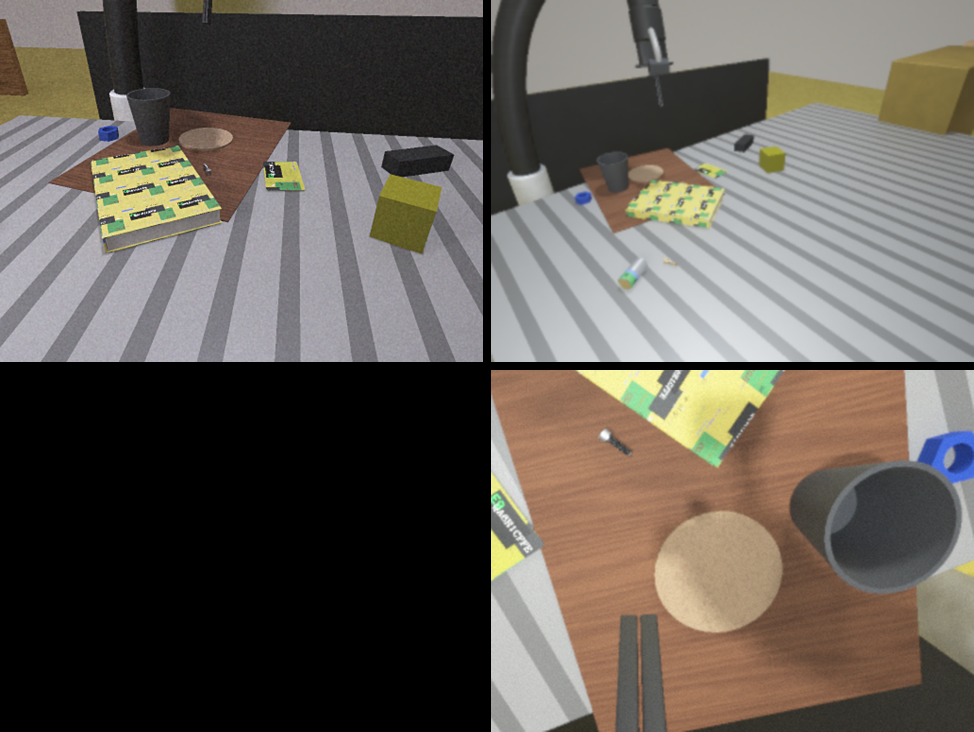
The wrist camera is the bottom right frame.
A straight line from the cup located at (879, 522) to the bolt located at (614, 441) would be 186 millimetres long.
A straight line from the nut located at (963, 455) to the coaster located at (717, 571) would be 189 millimetres long.
A straight line from point (789, 703) to point (573, 700) would be 184 millimetres long.
